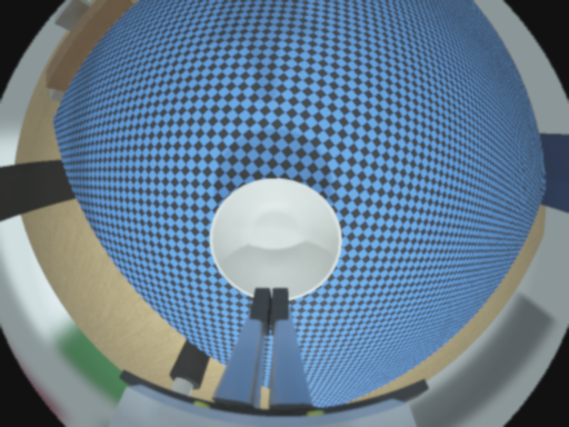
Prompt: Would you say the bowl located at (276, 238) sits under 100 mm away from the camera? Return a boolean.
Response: False

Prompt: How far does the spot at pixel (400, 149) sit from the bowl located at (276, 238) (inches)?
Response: 7.9 in

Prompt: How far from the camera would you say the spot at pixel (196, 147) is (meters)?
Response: 0.205 m

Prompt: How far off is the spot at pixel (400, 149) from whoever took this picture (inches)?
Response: 8.2 in

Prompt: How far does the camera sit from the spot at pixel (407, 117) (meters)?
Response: 0.197 m

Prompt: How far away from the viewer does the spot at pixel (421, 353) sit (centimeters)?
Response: 31.7 cm

